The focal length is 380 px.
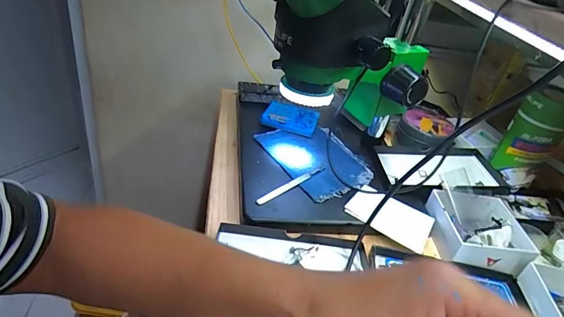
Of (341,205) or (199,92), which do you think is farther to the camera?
(199,92)

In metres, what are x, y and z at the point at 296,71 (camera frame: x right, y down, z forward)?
(0.019, -0.107, 0.470)

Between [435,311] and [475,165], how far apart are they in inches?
19.97

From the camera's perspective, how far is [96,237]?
29.1 centimetres

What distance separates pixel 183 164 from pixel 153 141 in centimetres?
10.2

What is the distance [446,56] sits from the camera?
808 mm

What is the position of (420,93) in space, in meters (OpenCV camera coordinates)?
(0.183, -0.086, 0.503)

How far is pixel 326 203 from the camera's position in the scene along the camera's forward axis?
19.76 inches

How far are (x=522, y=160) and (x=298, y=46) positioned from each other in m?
0.419

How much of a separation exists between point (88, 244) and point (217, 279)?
0.384 ft

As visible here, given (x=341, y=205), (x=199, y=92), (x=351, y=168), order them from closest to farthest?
(x=341, y=205)
(x=351, y=168)
(x=199, y=92)

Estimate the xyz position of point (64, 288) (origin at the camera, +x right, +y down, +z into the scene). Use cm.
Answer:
(-18.0, 10.8, 31.4)

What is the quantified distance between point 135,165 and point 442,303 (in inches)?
39.20

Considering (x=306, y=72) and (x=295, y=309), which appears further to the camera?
(x=306, y=72)

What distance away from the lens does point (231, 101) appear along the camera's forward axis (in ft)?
2.493

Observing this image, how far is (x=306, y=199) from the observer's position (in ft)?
1.639

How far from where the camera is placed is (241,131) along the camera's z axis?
2.049 ft

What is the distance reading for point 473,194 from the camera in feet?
1.727

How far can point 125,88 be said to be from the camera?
942 mm

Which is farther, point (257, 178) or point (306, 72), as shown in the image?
point (257, 178)

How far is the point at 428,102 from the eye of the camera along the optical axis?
0.842 metres

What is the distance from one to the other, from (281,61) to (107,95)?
66.6 centimetres

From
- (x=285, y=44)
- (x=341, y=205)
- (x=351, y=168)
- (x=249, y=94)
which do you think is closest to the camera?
(x=285, y=44)
